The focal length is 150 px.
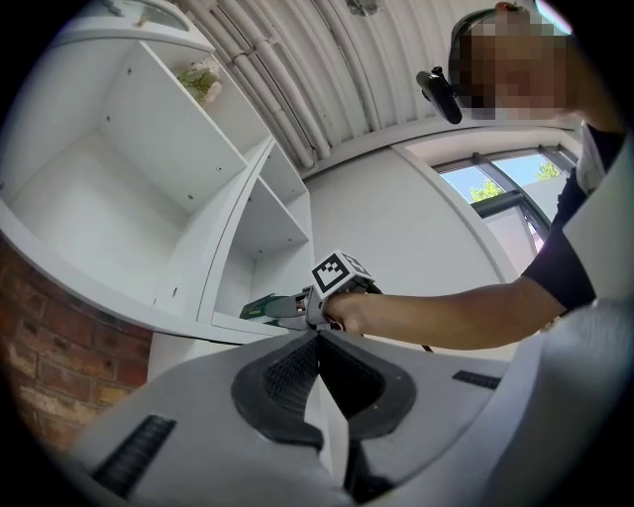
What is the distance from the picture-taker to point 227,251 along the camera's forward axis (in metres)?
0.192

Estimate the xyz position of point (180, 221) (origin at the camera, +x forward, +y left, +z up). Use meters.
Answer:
(0.333, 0.392, 0.091)

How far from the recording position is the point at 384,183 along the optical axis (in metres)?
1.062

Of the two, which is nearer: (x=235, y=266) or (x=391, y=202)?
(x=235, y=266)

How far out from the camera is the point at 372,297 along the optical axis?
0.200 m

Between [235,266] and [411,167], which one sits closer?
[235,266]

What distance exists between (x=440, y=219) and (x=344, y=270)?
0.884m

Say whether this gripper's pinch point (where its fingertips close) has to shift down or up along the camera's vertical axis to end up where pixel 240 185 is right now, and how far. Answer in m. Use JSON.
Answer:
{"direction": "up", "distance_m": 0.184}

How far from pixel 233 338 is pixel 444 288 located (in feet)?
2.636

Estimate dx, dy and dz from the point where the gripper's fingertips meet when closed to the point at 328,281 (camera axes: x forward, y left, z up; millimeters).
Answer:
(108, -7, 11)

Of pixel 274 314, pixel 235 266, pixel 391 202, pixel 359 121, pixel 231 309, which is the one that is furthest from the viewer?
pixel 359 121

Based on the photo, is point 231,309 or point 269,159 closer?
point 231,309

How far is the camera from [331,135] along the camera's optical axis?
140.2cm

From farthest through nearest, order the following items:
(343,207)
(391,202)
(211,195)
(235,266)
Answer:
(343,207) > (391,202) > (235,266) > (211,195)

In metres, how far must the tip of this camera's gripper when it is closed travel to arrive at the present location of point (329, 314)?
0.108

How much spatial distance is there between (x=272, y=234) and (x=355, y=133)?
5.480 ft

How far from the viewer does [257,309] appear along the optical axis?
0.334m

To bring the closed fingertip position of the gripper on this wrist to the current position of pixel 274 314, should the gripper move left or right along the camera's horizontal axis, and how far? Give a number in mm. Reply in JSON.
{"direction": "left", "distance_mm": 93}

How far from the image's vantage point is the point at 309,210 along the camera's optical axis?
0.650m

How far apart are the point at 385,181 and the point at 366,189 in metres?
0.174

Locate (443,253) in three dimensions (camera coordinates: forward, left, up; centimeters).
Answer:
(64.0, -64.4, 0.0)

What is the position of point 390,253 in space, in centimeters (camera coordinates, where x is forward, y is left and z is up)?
(77.3, -39.8, -0.6)

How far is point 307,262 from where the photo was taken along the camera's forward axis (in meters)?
0.477

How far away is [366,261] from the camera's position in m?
0.813

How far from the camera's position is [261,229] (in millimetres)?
459

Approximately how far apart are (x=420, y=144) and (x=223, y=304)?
1993 millimetres

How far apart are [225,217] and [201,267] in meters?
0.089
